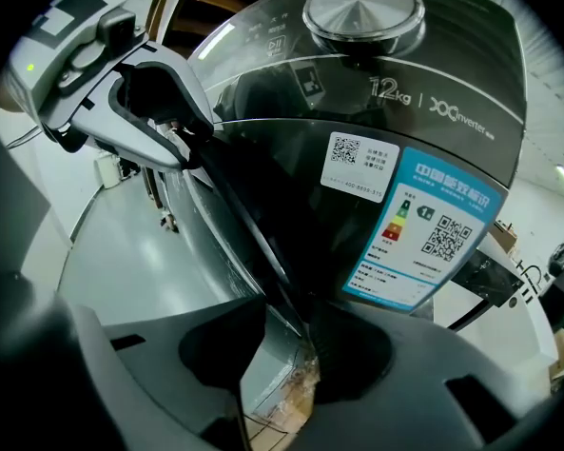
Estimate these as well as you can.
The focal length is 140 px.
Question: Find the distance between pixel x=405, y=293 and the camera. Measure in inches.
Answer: Roughly 3 in.

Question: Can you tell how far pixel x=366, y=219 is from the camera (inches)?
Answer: That's 3 in.

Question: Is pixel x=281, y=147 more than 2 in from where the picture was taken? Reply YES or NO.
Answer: YES

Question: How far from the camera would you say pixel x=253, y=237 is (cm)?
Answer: 10 cm.

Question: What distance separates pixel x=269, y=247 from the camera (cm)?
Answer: Approximately 10 cm.

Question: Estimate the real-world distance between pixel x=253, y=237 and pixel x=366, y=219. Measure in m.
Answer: 0.08 m or so.

